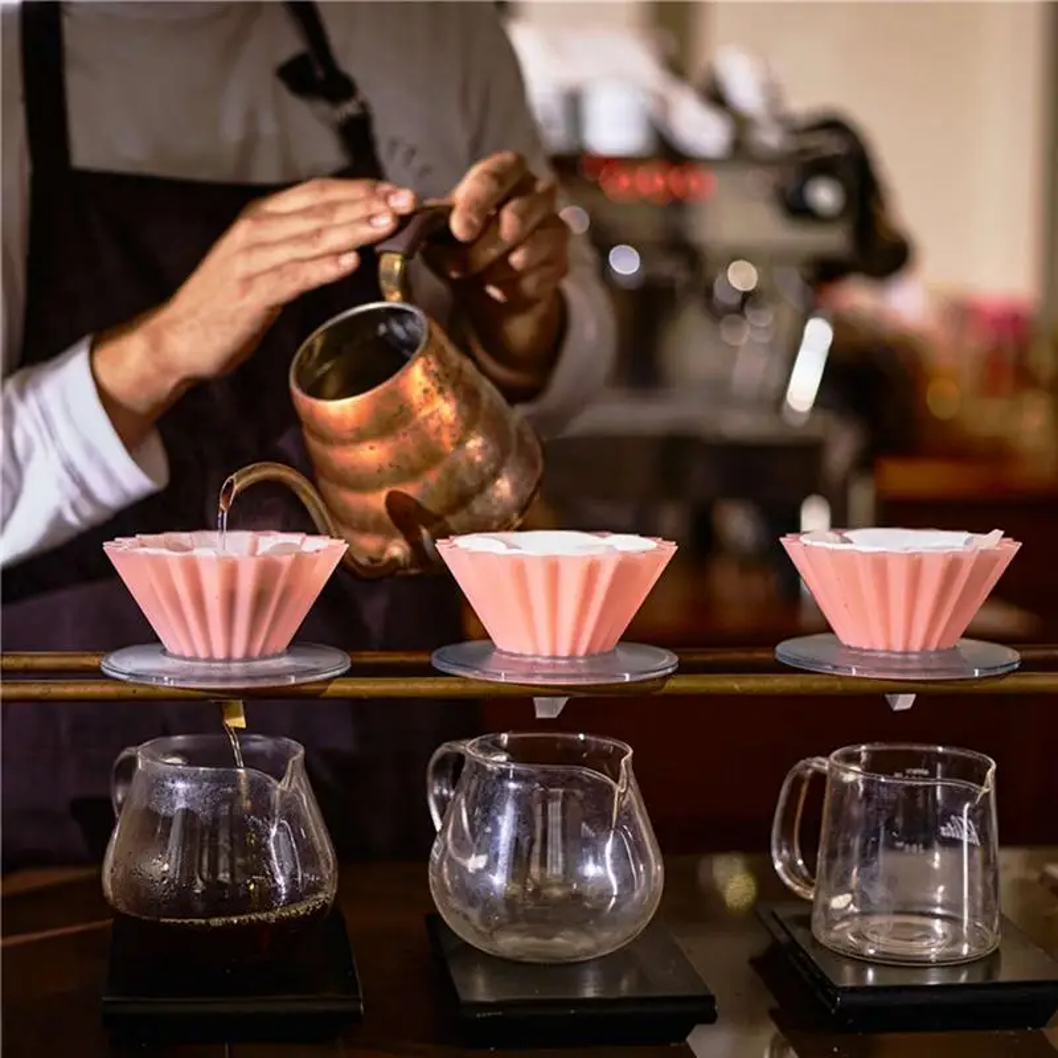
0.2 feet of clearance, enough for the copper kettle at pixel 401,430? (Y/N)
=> N.
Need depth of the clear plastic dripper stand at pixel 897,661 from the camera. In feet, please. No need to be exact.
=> 4
